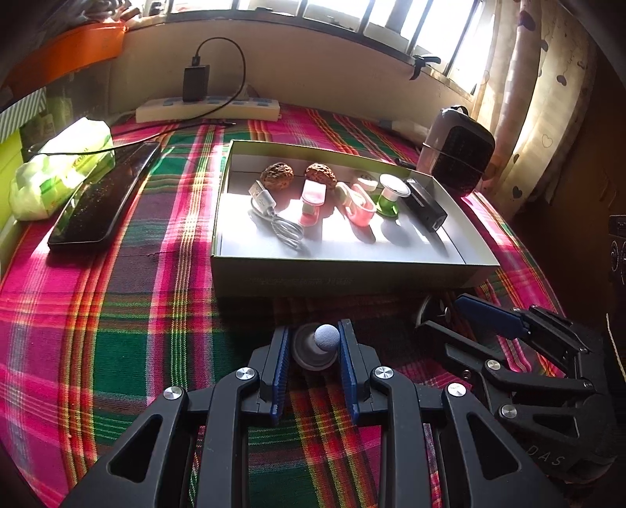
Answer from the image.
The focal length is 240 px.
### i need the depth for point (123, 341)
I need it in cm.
9.9 cm

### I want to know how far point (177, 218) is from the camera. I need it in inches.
6.5 in

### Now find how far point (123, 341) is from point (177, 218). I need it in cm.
10.4 cm

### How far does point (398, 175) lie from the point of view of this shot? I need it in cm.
25.5 cm

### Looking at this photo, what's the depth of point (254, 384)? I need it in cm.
7.4 cm

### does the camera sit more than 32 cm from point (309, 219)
No

